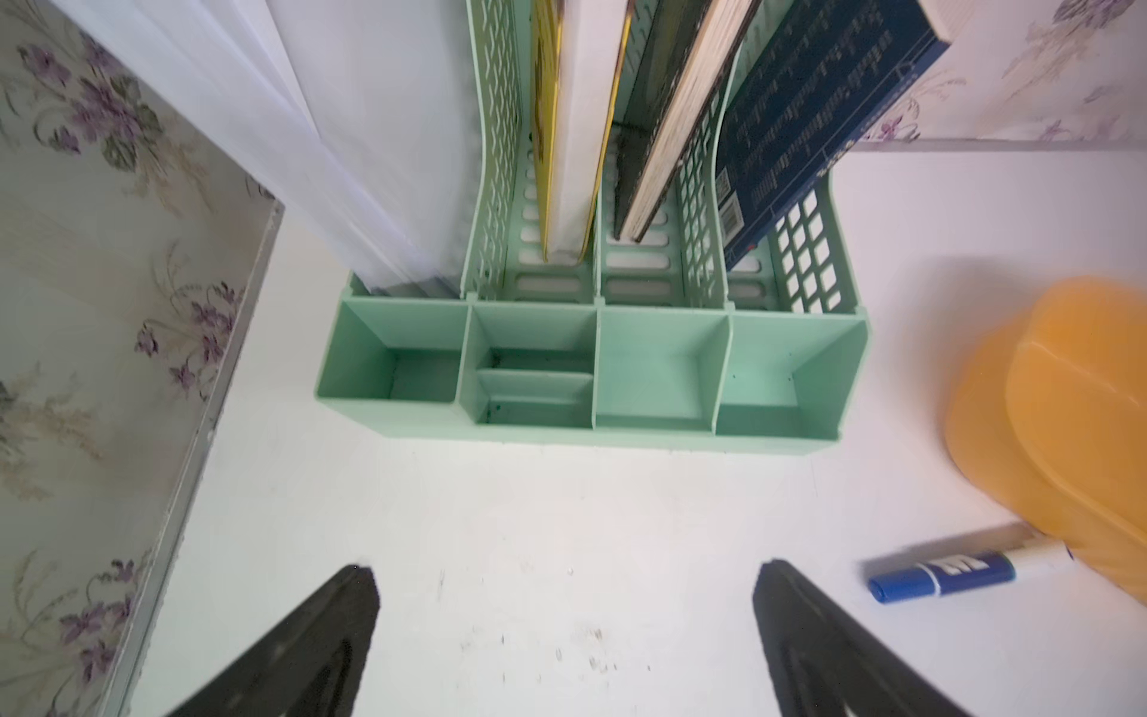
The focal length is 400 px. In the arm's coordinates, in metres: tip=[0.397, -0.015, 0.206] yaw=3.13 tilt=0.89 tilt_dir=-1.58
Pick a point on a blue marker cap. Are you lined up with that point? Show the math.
Blue marker cap: pixel (910, 584)
Spot straight below the gripper: (572, 558)
Offset right in the picture ~ 0.218 m
Offset up in the picture ~ -0.014 m
Picture right, in the arm's axes = (cos(yaw), sin(yaw)) = (cos(3.13), sin(3.13)) = (-1.000, 0.012)
Picture up, in the arm's axes = (-sin(yaw), cos(yaw)) = (-0.012, -1.000)
Move = offset right * picture right + offset up * picture up = 0.218 * (-1.000, 0.012) + (-0.014) * (-0.012, -1.000) = (-0.218, 0.017) m
Goal = tip + move = (0.397, -0.015) + (-0.218, 0.017) = (0.179, 0.002) m
Distance to move = sqrt((-0.218)**2 + 0.017**2) = 0.219 m
Lined up (within 0.02 m)? 0.219 >= 0.02, so no
